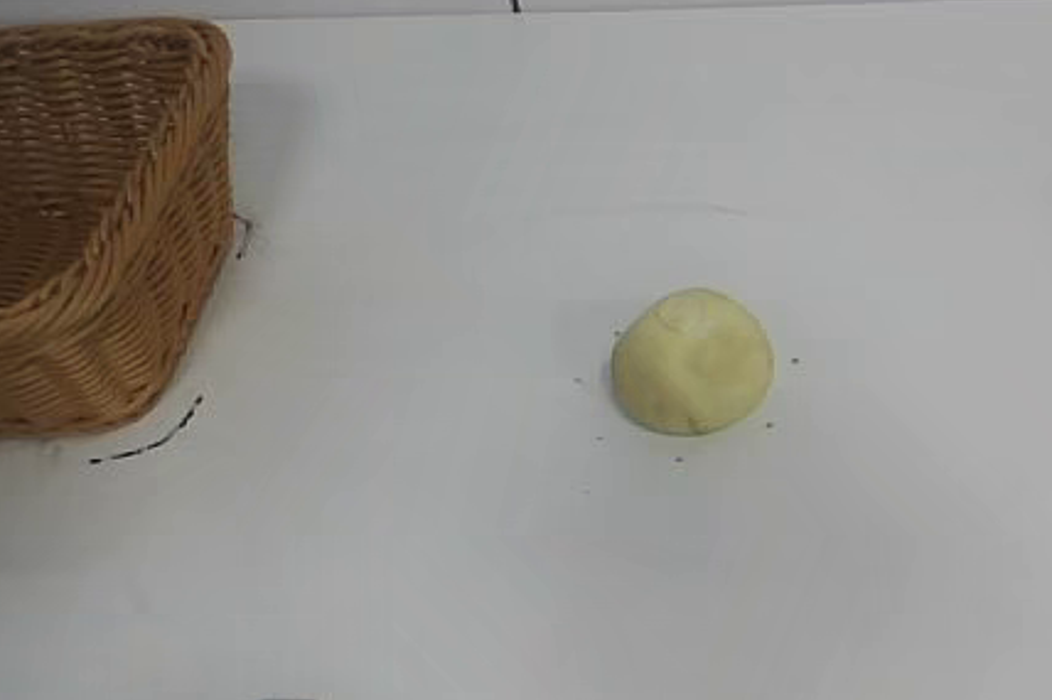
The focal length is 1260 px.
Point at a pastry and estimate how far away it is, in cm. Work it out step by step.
Pixel: (689, 364)
Opposite edges: (610, 362), (775, 362)
Span in pixels = 775 − 610 = 165 px
Actual span ≈ 6.4 cm
Distance = focal length × actual span ÷ span in pixels = 1260 × 6.4 ÷ 165 = 48.9 cm
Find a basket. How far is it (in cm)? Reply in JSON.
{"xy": [57, 224], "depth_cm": 57.7}
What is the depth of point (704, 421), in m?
0.479
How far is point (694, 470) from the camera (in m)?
0.473
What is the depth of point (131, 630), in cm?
43.1
